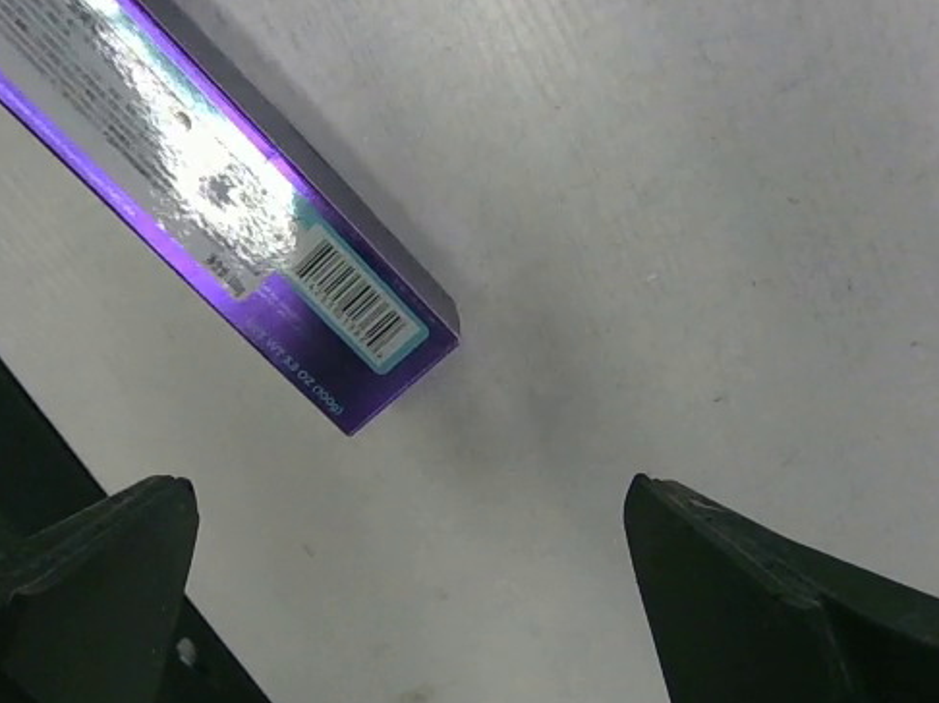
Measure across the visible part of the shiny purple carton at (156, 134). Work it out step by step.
Real span ≈ 5.6 cm
Endpoints: (99, 194), (228, 60)
Span in the image = √((228 - 99)² + (194 - 60)²) = 186 px
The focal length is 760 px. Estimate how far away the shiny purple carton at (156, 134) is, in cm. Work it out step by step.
Depth = focal length · real span / span in the image = 760 · 5.6 / 186 = 22.9 cm
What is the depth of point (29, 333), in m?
0.271
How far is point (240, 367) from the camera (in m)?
0.274
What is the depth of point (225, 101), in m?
0.204
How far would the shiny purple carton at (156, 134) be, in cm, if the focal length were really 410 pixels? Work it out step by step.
Depth = focal length · real span / span in the image = 410 · 5.6 / 186 = 12.3 cm
